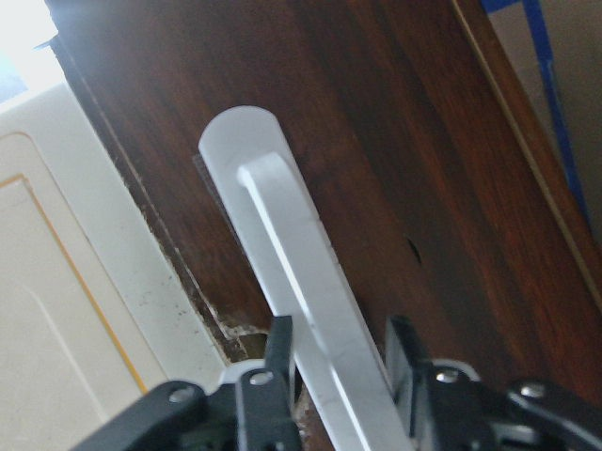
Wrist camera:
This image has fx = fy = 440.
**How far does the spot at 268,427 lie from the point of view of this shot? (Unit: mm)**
approx. 83 mm

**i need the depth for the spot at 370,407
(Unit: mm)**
approx. 148 mm

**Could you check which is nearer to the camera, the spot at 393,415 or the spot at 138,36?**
the spot at 393,415

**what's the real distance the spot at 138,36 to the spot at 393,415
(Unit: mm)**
approx. 198 mm

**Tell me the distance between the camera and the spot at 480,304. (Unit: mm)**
approx. 235 mm

